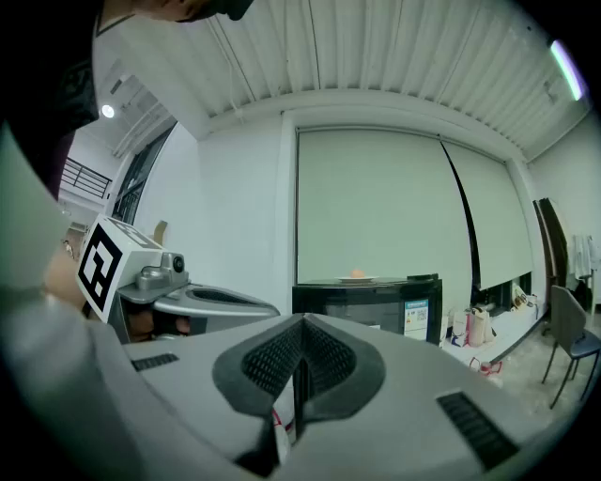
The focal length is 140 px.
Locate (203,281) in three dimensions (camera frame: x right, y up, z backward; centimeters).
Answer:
(-83.6, -33.4, -102.0)

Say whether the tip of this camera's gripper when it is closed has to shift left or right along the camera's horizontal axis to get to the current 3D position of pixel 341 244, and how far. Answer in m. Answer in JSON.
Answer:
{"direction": "right", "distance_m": 0.303}

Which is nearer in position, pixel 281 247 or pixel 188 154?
pixel 281 247

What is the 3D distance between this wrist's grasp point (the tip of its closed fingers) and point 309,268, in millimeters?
980

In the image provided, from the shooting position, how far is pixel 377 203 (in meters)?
1.101

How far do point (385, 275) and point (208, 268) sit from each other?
4.663 feet

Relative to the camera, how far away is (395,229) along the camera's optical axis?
104.7 cm

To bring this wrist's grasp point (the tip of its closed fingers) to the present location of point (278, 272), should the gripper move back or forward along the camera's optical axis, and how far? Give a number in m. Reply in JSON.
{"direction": "forward", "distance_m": 0.821}

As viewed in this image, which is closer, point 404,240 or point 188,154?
point 404,240

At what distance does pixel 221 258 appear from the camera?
1.035m

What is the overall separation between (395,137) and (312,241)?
1.518 m

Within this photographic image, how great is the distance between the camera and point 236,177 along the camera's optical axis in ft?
3.806

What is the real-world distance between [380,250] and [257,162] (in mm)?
1292

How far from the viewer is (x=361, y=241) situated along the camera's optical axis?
1.063 m

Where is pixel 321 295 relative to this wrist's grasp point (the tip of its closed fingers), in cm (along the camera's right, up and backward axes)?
(5.5, -8.7, -24.5)

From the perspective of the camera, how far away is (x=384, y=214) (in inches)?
42.44

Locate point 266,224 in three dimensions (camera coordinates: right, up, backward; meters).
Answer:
(-0.273, 0.129, -1.024)

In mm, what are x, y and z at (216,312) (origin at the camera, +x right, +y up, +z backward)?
(-68, -55, -94)

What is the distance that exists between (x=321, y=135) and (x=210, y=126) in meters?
1.388

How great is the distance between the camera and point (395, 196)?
109.4 cm

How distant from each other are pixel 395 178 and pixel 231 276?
166.0 centimetres

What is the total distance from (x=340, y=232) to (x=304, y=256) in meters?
0.340

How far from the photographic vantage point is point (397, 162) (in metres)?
1.151

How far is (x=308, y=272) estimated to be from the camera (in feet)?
3.502
